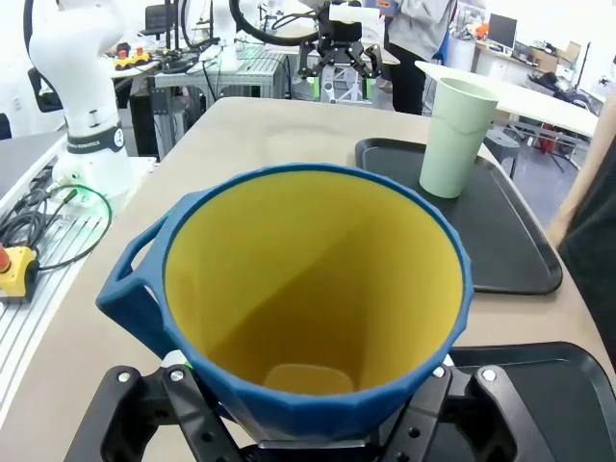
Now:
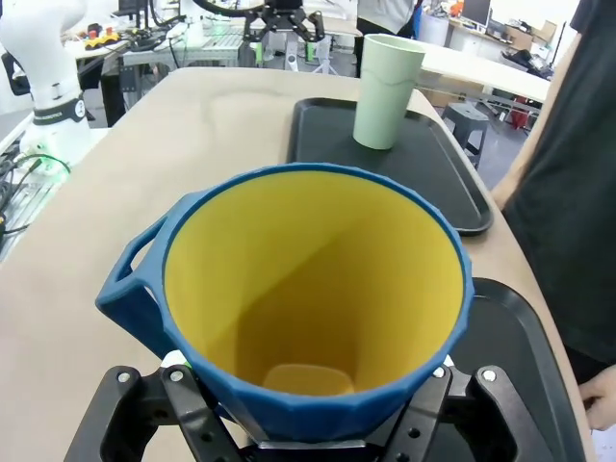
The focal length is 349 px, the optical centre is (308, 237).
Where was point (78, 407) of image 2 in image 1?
out of view
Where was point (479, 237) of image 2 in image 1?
[551, 295]
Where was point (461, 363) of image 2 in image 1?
[544, 429]
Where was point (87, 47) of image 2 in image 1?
[117, 67]
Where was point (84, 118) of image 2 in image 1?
[122, 148]
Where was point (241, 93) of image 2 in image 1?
[294, 130]
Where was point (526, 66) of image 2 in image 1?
[553, 89]
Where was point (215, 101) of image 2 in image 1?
[268, 138]
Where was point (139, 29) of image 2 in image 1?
[169, 50]
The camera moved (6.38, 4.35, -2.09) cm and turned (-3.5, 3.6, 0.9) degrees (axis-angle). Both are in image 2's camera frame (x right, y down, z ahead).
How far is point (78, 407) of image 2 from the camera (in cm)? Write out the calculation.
In image 1: out of view, so can't triangulate
Depth ≈ 19.8 cm
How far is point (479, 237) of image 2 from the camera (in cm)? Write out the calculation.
In image 1: (551, 295)
Lens distortion: too large to triangulate
Depth ≈ 39.2 cm
